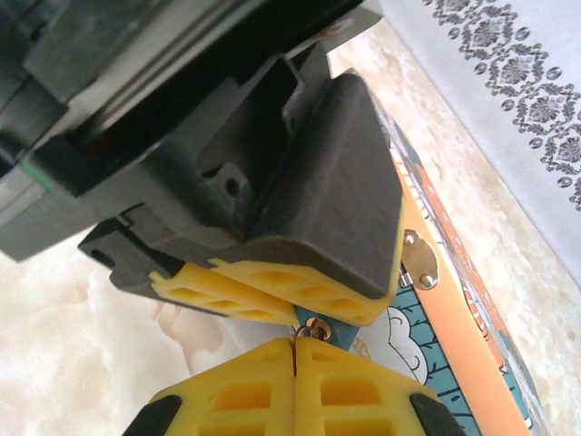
Input: Depth estimate for pixel <26, 351>, please. Give it in millimetres. Digits only.
Output: 153
Input: Pixel <423, 67> vs pixel <426, 296>: is the first one nearer the camera? Return a boolean.
Output: false
Input: How far does pixel <339, 154> lie from the point of view of this shot (millimetres)? Digits only.
Output: 72
Input: Quick one: depth of pixel <117, 251> (millimetres)? Digits only.
Output: 77
Input: What's the spatial distance between pixel <426, 296> and pixel <117, 251> (millimetres)? Digits only.
Output: 97
Input: From where this photo was taken, how far away is pixel <57, 57> (millimetres)? Digits only.
Output: 39
Input: Say how far pixel <296, 197> is from pixel <26, 351>. Give it in millimetres. Digits only.
Output: 159
Input: I'd like the distance from the camera to pixel <296, 197>. Give it in millimetres. Digits only.
Output: 61
